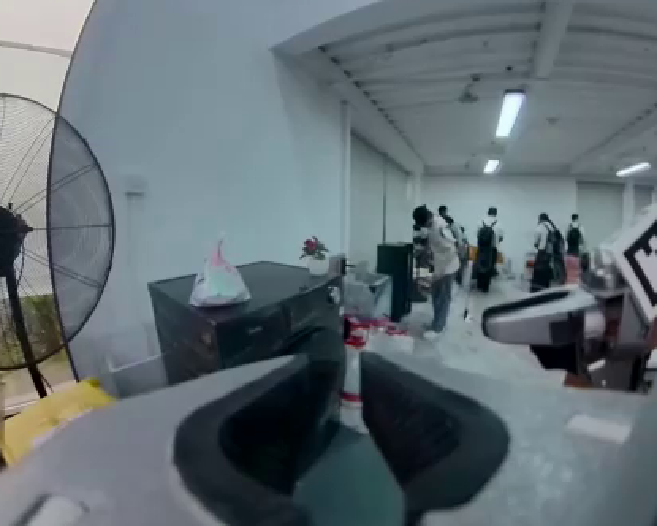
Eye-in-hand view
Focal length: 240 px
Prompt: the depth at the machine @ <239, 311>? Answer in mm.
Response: Approximately 597 mm.

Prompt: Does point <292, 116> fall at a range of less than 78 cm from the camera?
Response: Nope

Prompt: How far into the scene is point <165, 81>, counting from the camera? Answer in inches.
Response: Maybe 32.8 in.

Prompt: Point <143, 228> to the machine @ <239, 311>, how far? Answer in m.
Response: Just about 0.760 m.

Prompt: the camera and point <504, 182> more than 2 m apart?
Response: Yep

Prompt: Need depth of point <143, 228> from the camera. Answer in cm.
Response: Approximately 93.0 cm.

